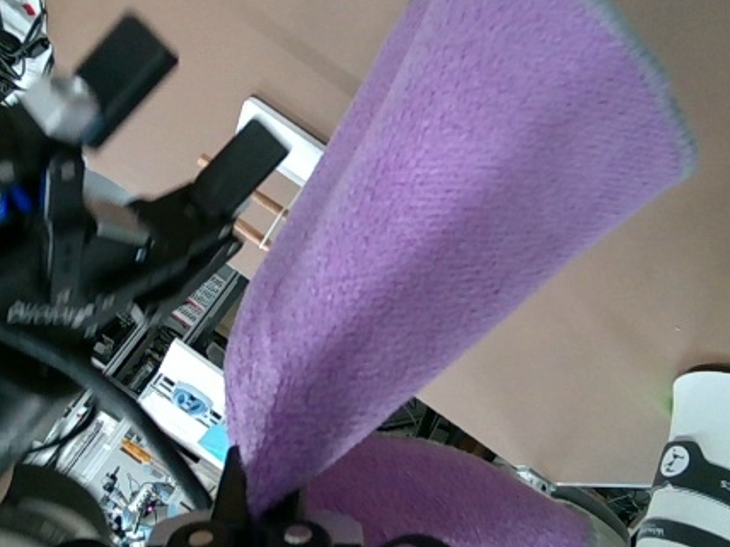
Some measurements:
What's the range from the camera to pixel (38,523)?
[A] 1181mm
[B] 141mm
[C] 287mm
[D] 582mm
C
Estimate how far pixel (63,234) lies from pixel (38,523) in the physical scene.
[A] 70mm
[B] 330mm
[C] 152mm
C
Relative to pixel (38,380), how far back does pixel (507,452) sit?
[A] 988mm
[B] 1601mm
A
Pixel (63,234) or pixel (637,205), which one's closer?
[A] pixel (63,234)
[B] pixel (637,205)
B
Would you say pixel (382,188) lies more than 240mm from where the camera is?
[A] No
[B] Yes
A
Tell me if pixel (348,116) is nearer to the camera than 300mm.
[A] No
[B] Yes
B
